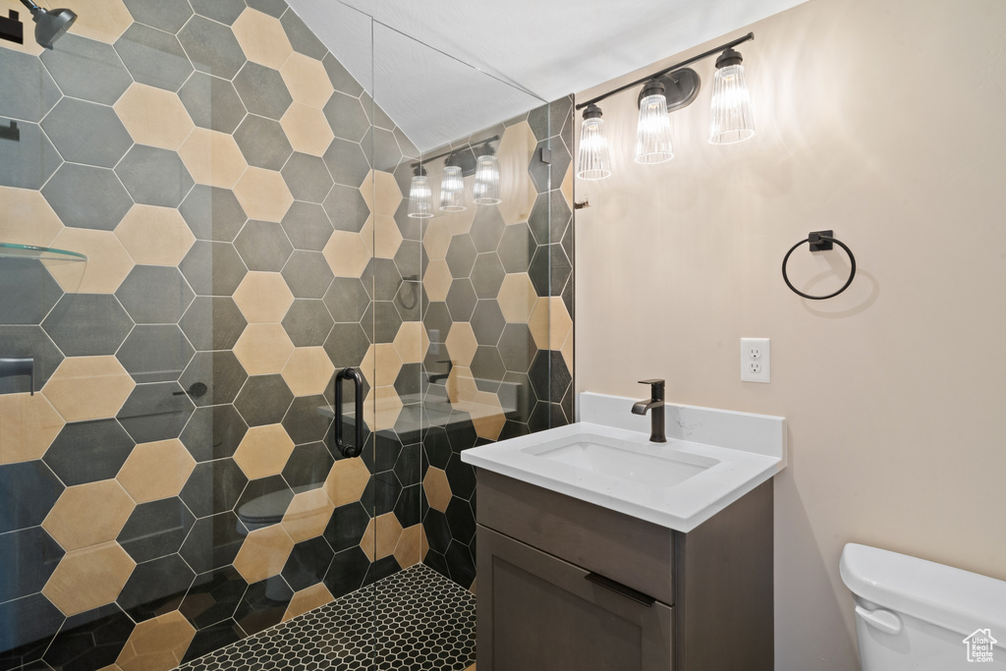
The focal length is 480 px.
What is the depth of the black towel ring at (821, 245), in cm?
129.6
